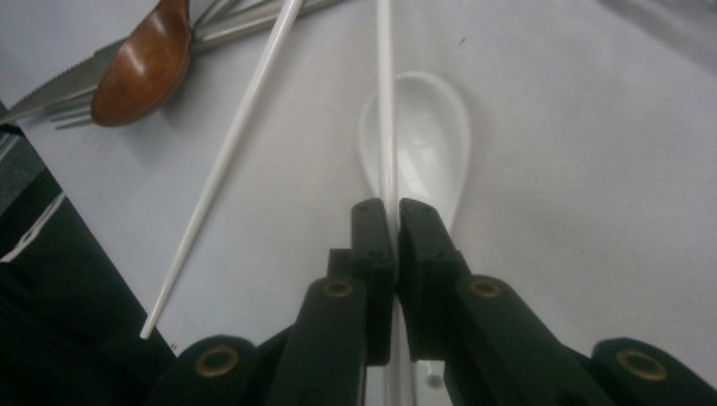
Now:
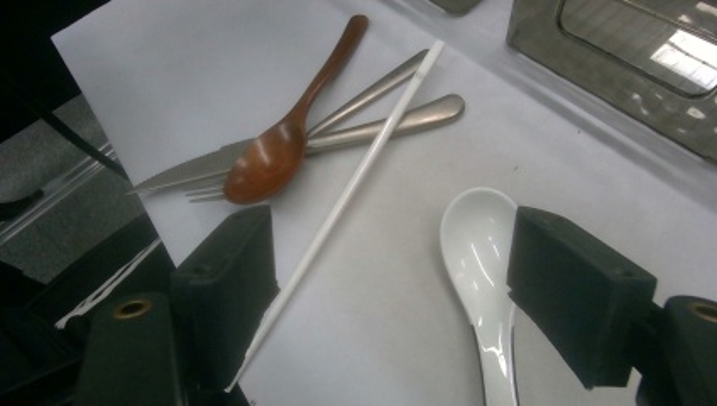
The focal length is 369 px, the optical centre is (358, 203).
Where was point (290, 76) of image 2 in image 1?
out of view
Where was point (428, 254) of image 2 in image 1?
[352, 165]
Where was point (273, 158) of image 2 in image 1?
[150, 62]
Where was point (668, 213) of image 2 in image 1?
[657, 85]
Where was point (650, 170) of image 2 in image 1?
[641, 24]
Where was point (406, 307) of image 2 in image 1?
[328, 230]
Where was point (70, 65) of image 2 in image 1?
out of view
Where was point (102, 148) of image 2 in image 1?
hidden
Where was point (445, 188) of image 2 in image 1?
[372, 77]
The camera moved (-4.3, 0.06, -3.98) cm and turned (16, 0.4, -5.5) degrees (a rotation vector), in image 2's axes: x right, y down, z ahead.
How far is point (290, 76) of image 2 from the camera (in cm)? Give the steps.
Same point in image 1: out of view, so can't triangulate
Depth by eye ≈ 27.9 cm
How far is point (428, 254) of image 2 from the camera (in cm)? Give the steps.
Same point in image 1: (352, 165)
Lens distortion: small
With the camera's turn undone = (352, 165) rotated by (-16, -0.4, 5.5) degrees = (348, 268)
Shift in x = 348 - 428 = -80 px
Pixels from centre = 348 - 358 = -10 px
Depth = (focal length * move right - pixels from centre * move ahead) / shift = (369 * (-4.3) - (-10) * (-3.98)) / (-80) = (-1586.7 - 39.8) / (-80) = -1626.5 / (-80) = 20.3 cm
